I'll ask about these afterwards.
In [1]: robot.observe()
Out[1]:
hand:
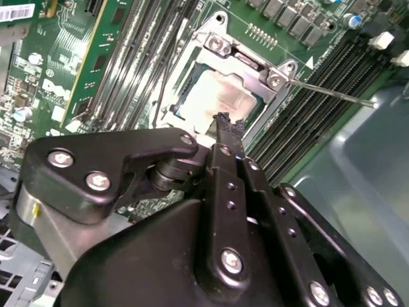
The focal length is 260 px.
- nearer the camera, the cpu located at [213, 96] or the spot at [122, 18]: The spot at [122, 18].
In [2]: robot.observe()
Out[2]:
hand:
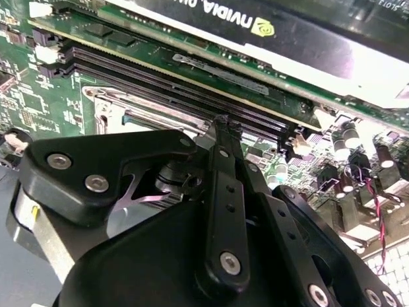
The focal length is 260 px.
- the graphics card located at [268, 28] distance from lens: 5.5 cm.
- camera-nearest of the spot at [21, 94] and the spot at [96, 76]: The spot at [96, 76].
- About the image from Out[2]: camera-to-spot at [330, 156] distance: 16.7 cm.
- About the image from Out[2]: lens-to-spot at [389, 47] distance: 5.5 cm.
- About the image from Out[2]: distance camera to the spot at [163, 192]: 10.9 cm.
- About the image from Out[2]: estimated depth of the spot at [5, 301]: 18.4 cm.
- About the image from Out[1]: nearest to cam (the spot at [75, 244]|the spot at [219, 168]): The spot at [75, 244].
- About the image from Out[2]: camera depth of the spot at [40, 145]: 7.2 cm.
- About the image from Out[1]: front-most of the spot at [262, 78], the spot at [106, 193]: The spot at [106, 193].
